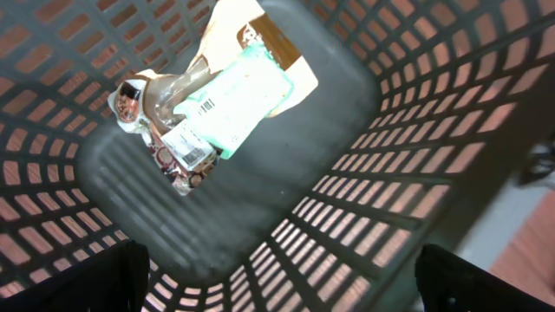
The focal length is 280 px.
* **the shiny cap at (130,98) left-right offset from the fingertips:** Left by 15.9 centimeters
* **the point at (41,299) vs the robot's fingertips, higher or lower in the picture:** Lower
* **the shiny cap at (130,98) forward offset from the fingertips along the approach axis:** 22.8 centimeters
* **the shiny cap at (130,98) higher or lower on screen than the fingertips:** Higher
